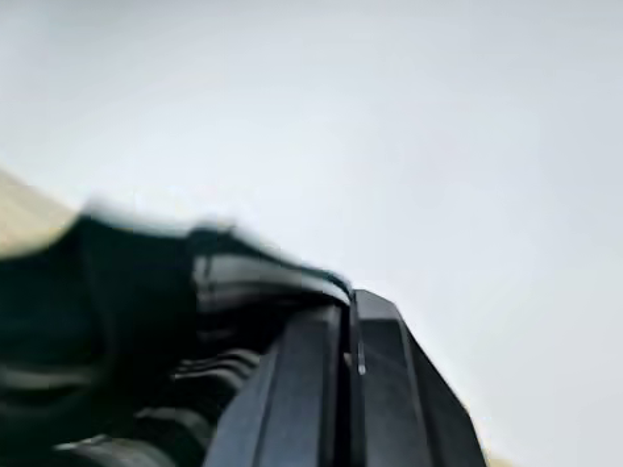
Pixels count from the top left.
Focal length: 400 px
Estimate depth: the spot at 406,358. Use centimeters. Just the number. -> 6.6
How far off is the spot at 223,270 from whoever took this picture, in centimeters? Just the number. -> 8.3
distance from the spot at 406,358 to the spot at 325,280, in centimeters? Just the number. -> 2.5
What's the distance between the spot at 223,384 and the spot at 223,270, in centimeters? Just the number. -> 2.7
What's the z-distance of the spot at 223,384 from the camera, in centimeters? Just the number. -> 8.8
